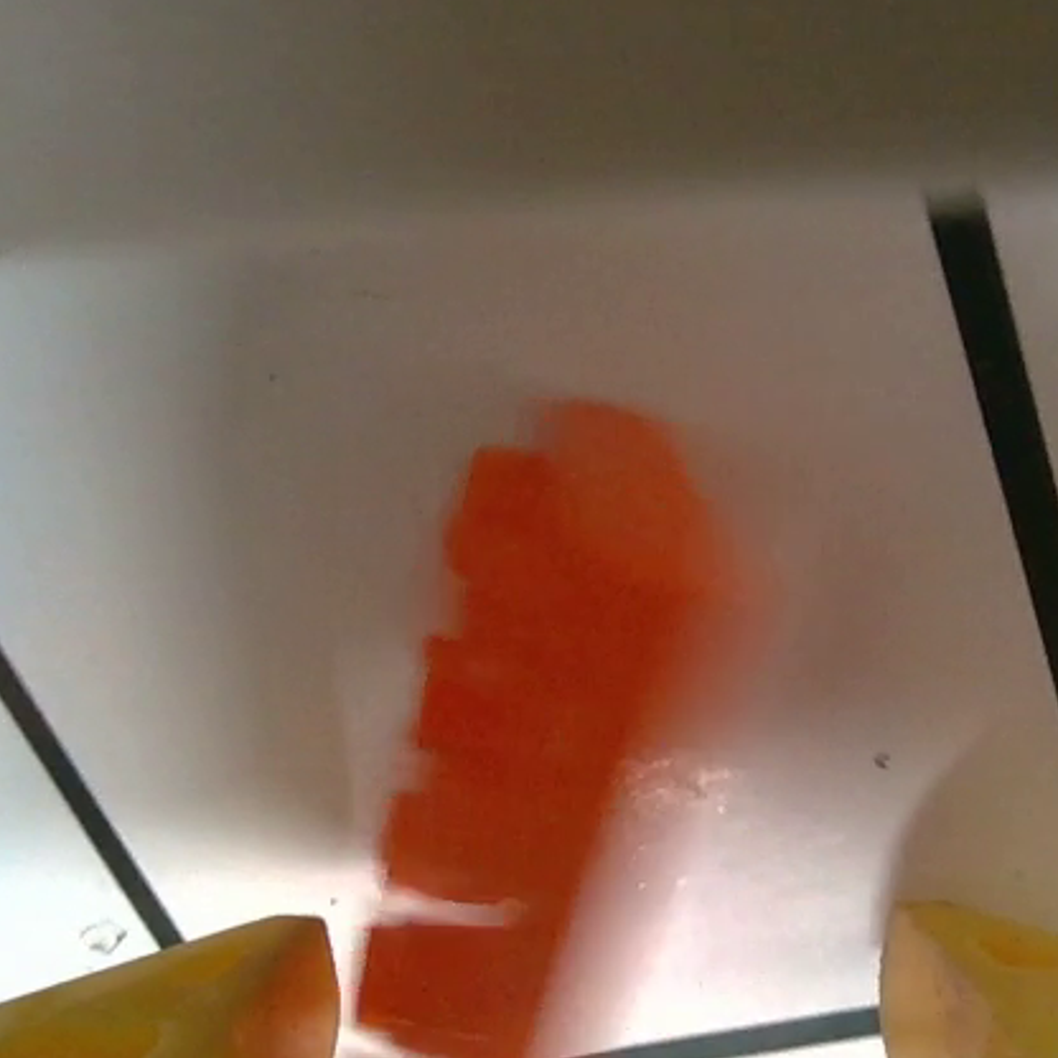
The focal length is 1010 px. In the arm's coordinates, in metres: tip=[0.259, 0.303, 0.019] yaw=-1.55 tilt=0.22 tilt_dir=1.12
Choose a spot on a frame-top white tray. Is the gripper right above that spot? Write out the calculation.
Frame-top white tray: at (586, 77)
Going straight down, the gripper lands at: (623, 903)
Error right in the image ≈ -0.001 m
Error up in the image ≈ 0.075 m
Image right, in the arm's axes = (cos(yaw), sin(yaw)) = (cos(-1.55), sin(-1.55)) = (0.021, -1.000)
Image up, in the arm's axes = (-sin(yaw), cos(yaw)) = (1.000, 0.021)
Move = error right · image right + error up · image up = -0.001 · (0.021, -1.000) + 0.075 · (1.000, 0.021) = (0.075, 0.003) m
New position = tip + move = (0.259, 0.303) + (0.075, 0.003) = (0.334, 0.306) m
Length of the move = √(0.075² + 0.003²) = 0.075 m
Lined up (within 0.02 m)? 0.075 ≥ 0.02, so no
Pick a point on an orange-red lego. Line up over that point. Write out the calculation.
Orange-red lego: at (535, 789)
Going straight down, the gripper lands at: (623, 903)
Error right in the image ≈ -0.008 m
Error up in the image ≈ 0.013 m
Image right, in the arm's axes = (cos(yaw), sin(yaw)) = (cos(-1.55), sin(-1.55)) = (0.021, -1.000)
Image up, in the arm's axes = (-sin(yaw), cos(yaw)) = (1.000, 0.021)
Move = error right · image right + error up · image up = -0.008 · (0.021, -1.000) + 0.013 · (1.000, 0.021) = (0.013, 0.008) m
New position = tip + move = (0.259, 0.303) + (0.013, 0.008) = (0.272, 0.311) m
Length of the move = √(0.013² + 0.008²) = 0.015 m
Lined up to begin with (within 0.02 m)? 0.015 < 0.02, so yes
